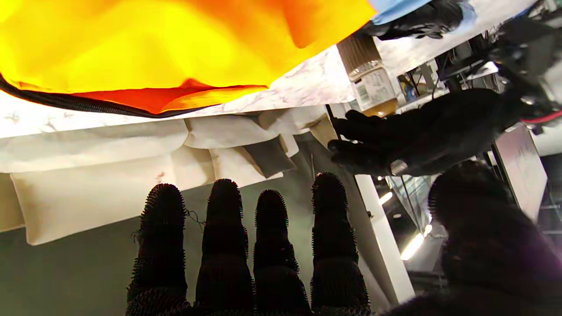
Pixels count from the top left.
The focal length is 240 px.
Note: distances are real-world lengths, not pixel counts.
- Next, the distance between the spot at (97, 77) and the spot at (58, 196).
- About 17.0 in
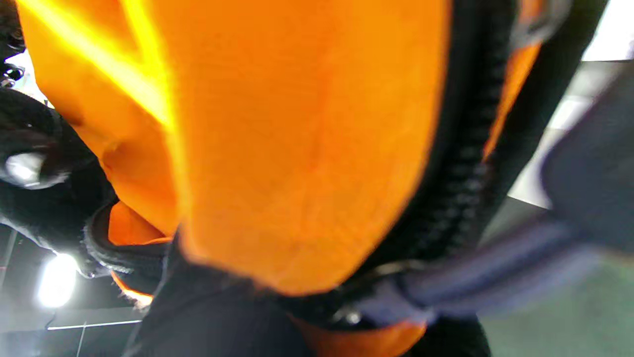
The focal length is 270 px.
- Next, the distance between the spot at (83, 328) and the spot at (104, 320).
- About 6.4 in
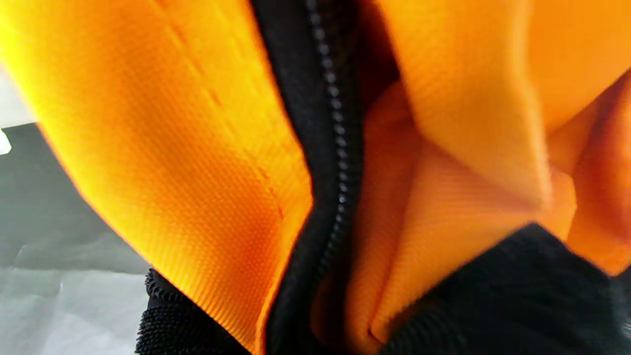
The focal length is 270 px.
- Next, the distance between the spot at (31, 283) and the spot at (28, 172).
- About 7.1 in
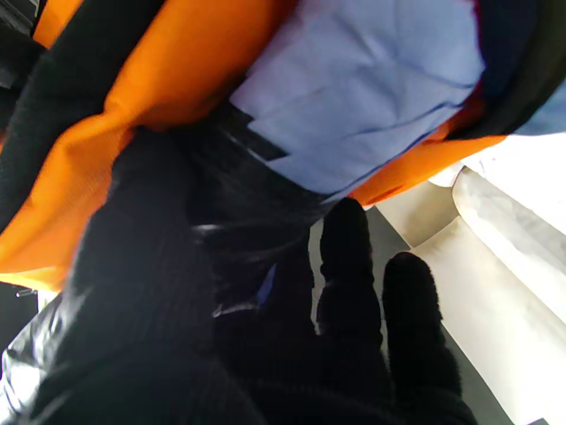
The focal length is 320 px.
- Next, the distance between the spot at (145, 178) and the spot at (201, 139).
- About 0.8 in
